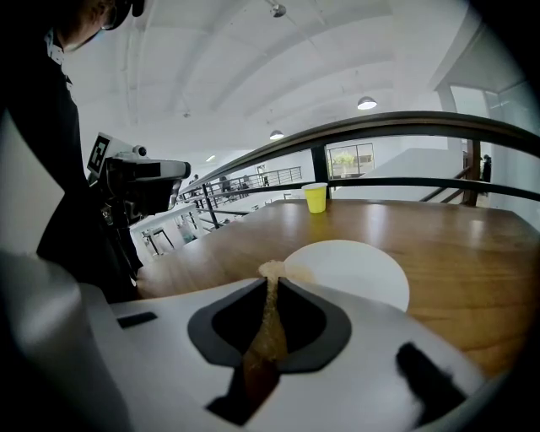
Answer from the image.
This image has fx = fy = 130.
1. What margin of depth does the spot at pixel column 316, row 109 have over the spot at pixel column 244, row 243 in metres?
approximately 3.73m
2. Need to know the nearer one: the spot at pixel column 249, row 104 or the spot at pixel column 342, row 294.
the spot at pixel column 342, row 294
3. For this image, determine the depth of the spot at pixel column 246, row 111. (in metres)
approximately 3.95m
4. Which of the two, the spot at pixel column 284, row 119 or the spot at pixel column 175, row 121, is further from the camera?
the spot at pixel column 284, row 119
